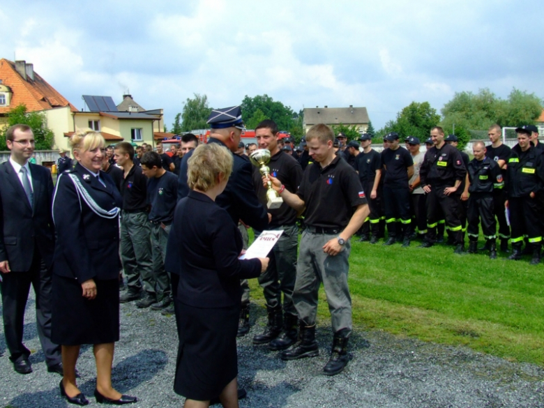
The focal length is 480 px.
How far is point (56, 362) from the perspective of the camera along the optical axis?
463 centimetres

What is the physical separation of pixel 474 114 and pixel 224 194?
69.4m

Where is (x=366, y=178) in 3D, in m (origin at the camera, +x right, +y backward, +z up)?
(2.18, -11.12, 0.58)

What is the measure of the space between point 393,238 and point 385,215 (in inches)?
21.6

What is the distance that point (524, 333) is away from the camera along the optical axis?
505 cm

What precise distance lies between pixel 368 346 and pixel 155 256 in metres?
3.22

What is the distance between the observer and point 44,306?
4.79 metres

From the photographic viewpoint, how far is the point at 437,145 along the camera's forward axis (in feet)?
32.0

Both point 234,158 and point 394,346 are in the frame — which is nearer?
point 234,158

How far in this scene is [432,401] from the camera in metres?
3.73

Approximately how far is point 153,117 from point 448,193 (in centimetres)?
5046

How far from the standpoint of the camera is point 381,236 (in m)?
11.4

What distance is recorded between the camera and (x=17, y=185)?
184 inches

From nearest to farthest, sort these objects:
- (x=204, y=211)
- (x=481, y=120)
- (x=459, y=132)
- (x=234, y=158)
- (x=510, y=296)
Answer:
1. (x=204, y=211)
2. (x=234, y=158)
3. (x=510, y=296)
4. (x=459, y=132)
5. (x=481, y=120)

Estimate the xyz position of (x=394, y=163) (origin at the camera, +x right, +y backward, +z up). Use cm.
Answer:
(261, -1026, 86)

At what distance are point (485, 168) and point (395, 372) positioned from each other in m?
5.91

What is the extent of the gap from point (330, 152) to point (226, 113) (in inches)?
45.7

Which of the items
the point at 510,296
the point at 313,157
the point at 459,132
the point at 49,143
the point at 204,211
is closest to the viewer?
the point at 204,211

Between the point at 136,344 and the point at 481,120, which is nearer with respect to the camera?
the point at 136,344

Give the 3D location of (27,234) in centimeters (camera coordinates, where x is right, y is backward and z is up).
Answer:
(-237, -466, -30)

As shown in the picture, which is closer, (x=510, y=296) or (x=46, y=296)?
(x=46, y=296)

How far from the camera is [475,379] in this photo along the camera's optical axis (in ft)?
13.3

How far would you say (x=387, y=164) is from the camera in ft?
34.1
